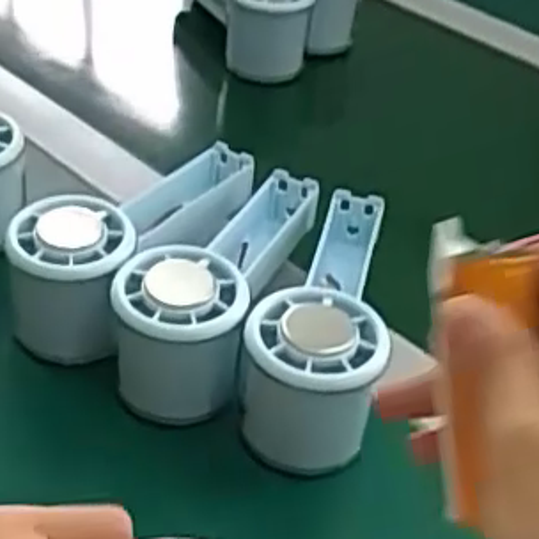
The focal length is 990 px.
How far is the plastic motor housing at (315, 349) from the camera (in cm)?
45.0
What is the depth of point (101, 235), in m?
0.452
